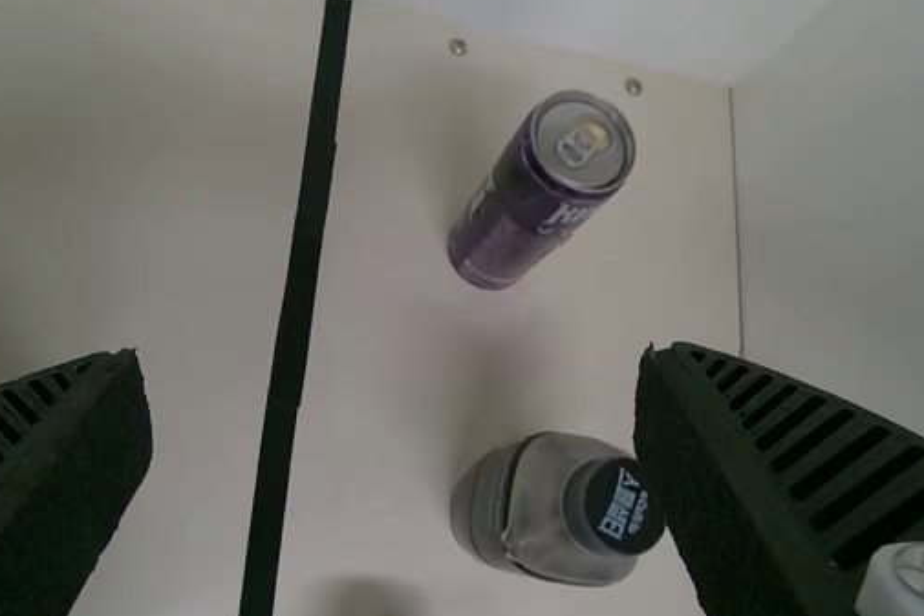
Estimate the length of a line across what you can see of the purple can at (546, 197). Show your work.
Actual span ≈ 5.3 cm
Edge pixels: (496, 162), (581, 222)
Span in pixels = √((581 - 496)² + (222 - 162)²) = 104 px
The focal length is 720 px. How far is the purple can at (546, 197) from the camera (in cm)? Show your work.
Distance = focal length · actual span / span in pixels = 720 · 5.3 / 104 = 36.7 cm
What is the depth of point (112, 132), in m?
0.442
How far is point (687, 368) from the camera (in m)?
0.105
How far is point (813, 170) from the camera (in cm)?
47.1
